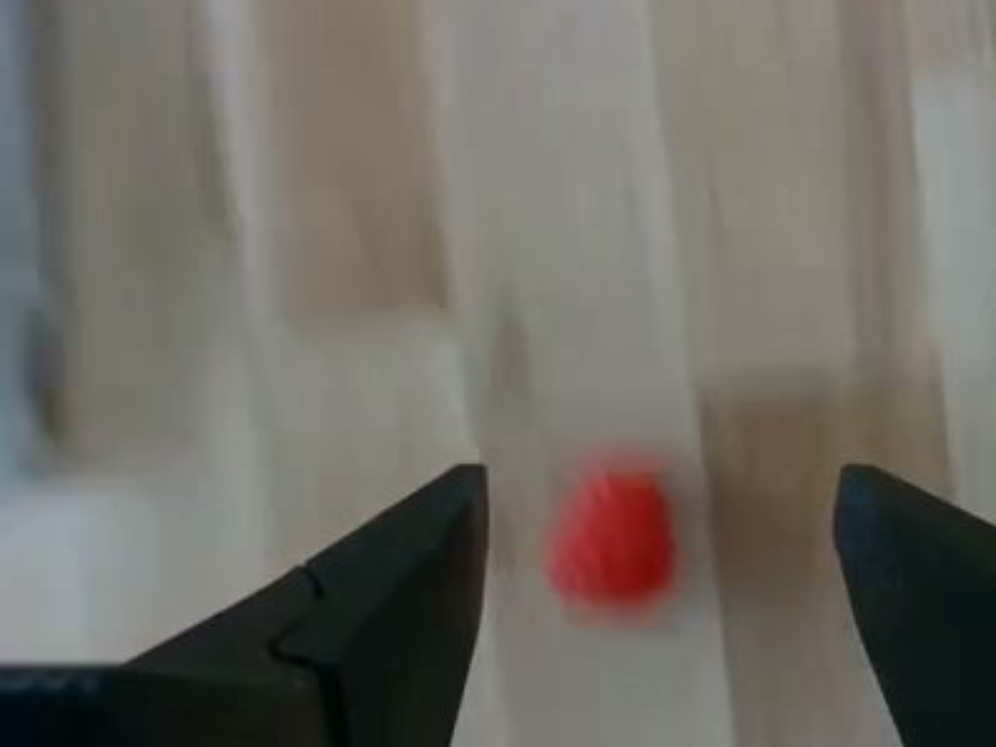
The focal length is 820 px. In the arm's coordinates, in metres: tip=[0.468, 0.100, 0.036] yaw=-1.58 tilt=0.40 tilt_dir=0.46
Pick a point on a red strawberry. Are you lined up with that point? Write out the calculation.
Red strawberry: at (613, 550)
Going straight down, the gripper lands at: (703, 468)
Offset right in the picture ≈ -0.015 m
Offset up in the picture ≈ -0.012 m
Picture right, in the arm's axes = (cos(yaw), sin(yaw)) = (cos(-1.58), sin(-1.58)) = (-0.009, -1.000)
Picture up, in the arm's axes = (-sin(yaw), cos(yaw)) = (1.000, -0.009)
Move = offset right × picture right + offset up × picture up = -0.015 × (-0.009, -1.000) + (-0.012) × (1.000, -0.009) = (-0.012, 0.015) m
New position = tip + move = (0.468, 0.100) + (-0.012, 0.015) = (0.456, 0.115) m
Length of the move = √((-0.012)² + 0.015²) = 0.019 m
Lined up (within 0.02 m)? 0.019 < 0.02, so yes
